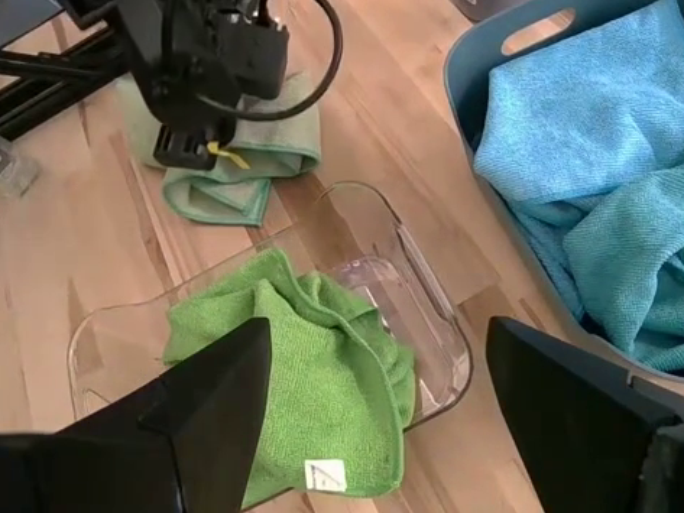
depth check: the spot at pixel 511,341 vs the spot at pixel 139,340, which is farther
The spot at pixel 139,340 is further away.
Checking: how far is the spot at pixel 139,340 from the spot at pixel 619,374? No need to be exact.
Close to 448 millimeters.
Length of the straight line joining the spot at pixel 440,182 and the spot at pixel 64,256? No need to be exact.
Somewhere around 407 millimeters.
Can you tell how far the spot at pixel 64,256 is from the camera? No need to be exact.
Depth: 509 millimeters.
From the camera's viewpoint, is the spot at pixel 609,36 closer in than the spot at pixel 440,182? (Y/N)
Y
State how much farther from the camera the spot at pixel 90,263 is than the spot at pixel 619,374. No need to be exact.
by 423 millimeters
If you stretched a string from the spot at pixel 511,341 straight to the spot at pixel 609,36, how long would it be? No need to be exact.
I get 346 millimeters.
